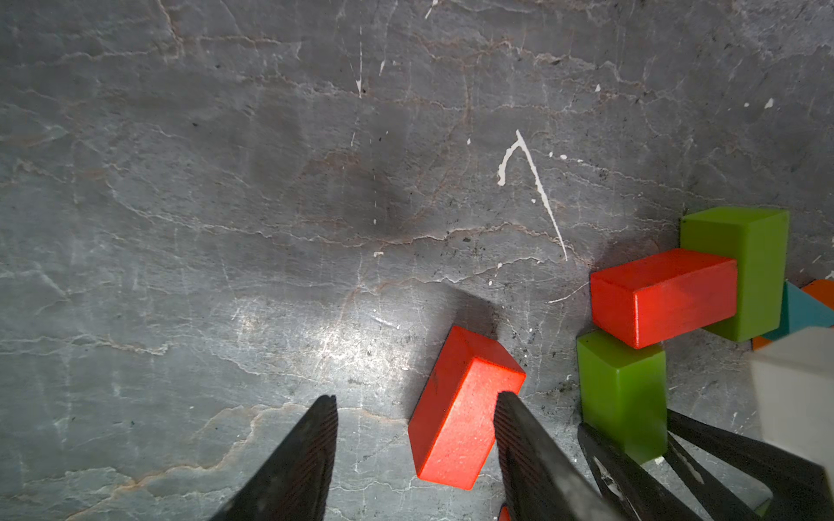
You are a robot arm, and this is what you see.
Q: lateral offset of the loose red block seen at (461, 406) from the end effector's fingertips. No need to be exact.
Around 2 centimetres right.
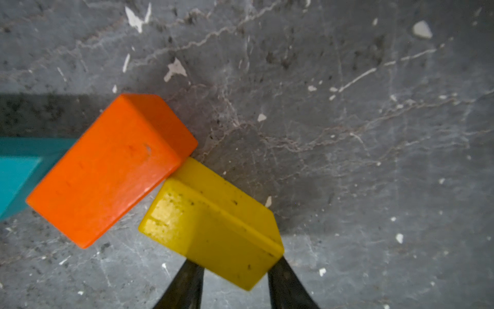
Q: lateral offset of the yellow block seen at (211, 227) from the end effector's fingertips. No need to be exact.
Around 1 centimetre left.
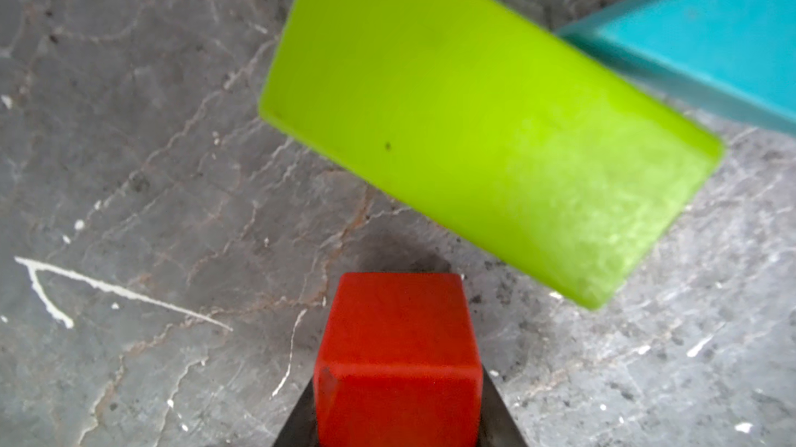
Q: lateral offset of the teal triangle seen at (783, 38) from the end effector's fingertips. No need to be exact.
Around 5 centimetres right.
